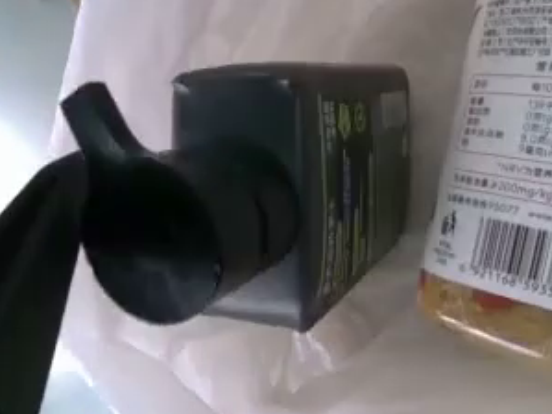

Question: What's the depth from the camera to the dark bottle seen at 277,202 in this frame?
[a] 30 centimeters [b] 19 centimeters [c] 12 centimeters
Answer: [c] 12 centimeters

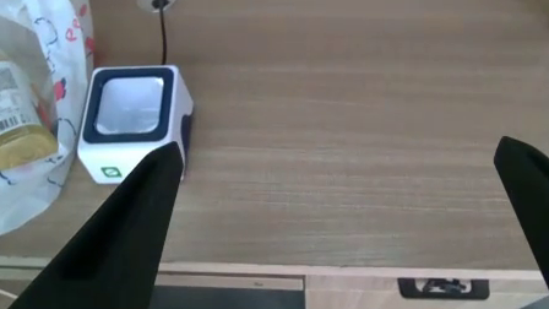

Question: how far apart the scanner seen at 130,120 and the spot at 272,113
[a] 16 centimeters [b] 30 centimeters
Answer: [a] 16 centimeters

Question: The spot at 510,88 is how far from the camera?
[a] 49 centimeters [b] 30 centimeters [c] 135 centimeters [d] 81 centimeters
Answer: [a] 49 centimeters

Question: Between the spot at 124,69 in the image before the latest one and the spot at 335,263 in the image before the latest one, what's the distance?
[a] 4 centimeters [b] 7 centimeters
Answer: [b] 7 centimeters

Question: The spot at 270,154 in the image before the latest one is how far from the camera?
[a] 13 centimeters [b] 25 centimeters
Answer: [a] 13 centimeters

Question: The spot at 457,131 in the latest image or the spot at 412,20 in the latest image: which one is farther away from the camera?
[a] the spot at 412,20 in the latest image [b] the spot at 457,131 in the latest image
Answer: [a] the spot at 412,20 in the latest image

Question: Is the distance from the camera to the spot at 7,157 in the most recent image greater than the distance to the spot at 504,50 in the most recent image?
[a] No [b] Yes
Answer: [a] No

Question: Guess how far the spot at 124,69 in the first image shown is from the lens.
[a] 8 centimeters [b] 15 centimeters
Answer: [b] 15 centimeters

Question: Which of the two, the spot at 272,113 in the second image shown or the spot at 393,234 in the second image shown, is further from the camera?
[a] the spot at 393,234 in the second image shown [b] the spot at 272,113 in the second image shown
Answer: [b] the spot at 272,113 in the second image shown

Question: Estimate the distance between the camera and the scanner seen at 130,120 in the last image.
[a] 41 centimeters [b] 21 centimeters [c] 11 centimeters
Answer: [a] 41 centimeters

